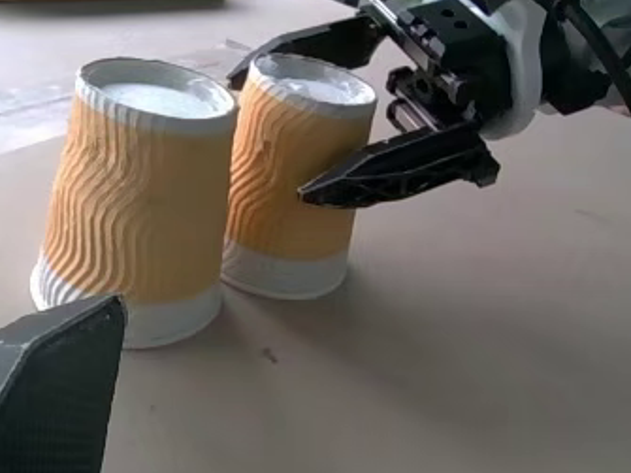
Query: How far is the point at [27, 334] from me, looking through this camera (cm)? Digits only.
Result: 7.6
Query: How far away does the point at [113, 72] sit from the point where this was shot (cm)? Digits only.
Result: 25.9
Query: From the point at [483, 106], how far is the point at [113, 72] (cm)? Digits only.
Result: 14.4
